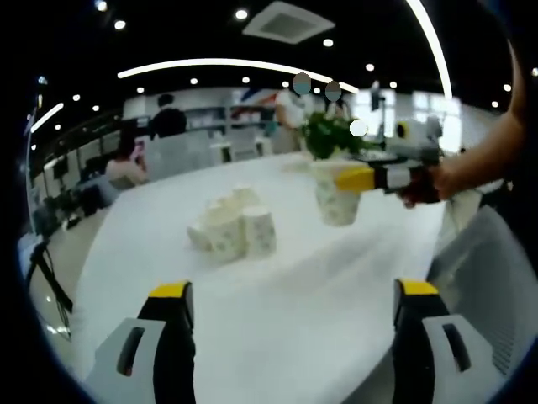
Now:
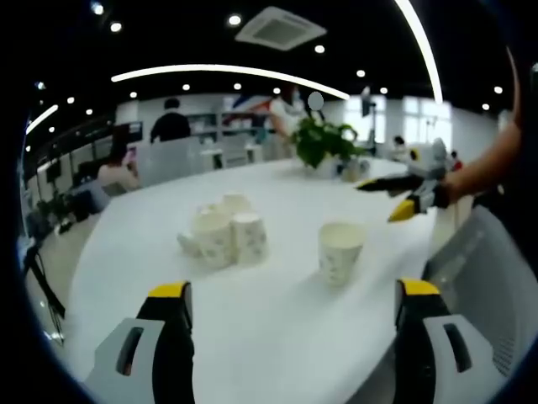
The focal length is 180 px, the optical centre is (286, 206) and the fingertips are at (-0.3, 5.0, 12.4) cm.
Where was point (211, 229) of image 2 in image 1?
[220, 223]
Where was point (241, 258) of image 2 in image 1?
[250, 252]
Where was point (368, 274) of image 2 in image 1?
[375, 270]
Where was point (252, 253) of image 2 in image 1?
[261, 247]
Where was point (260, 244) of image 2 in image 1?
[269, 237]
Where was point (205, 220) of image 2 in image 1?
[214, 214]
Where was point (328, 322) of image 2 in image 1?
[333, 317]
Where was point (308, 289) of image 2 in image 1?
[315, 283]
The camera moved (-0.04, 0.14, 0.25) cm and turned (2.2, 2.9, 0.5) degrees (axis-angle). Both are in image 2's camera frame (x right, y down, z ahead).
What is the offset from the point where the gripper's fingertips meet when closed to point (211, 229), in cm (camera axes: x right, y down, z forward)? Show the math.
Same point in image 1: (220, 223)
Lens distortion: small
Without the rotation = (220, 223) rotated by (-2.2, -2.9, -0.5) degrees = (209, 231)
Shift in x = 209 - 211 = -2 px, too small to triangulate
Depth ≈ 26.2 cm
Right of the camera ≈ -11.8 cm
Down from the camera ≈ 3.5 cm
Offset = (right, down, depth) - fingertips = (-11.8, 3.5, 26.2) - (-0.3, 5.0, 12.4) = (-11.5, -1.5, 13.8) cm
Would closing now pinch that exact spot? no
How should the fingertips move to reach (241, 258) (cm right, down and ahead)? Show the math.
Same point in image 1: (250, 252)
Lens distortion: small
Without the rotation = (250, 252) rotated by (-2.2, -2.9, -0.5) degrees = (240, 260)
Shift in y = 260 - 258 = 2 px, too small to triangulate
Depth ≈ 29.8 cm
Right of the camera ≈ -7.9 cm
Down from the camera ≈ 9.1 cm
Offset = (right, down, depth) - fingertips = (-7.9, 9.1, 29.8) - (-0.3, 5.0, 12.4) = (-7.6, 4.1, 17.4) cm
Would closing now pinch that exact spot? no
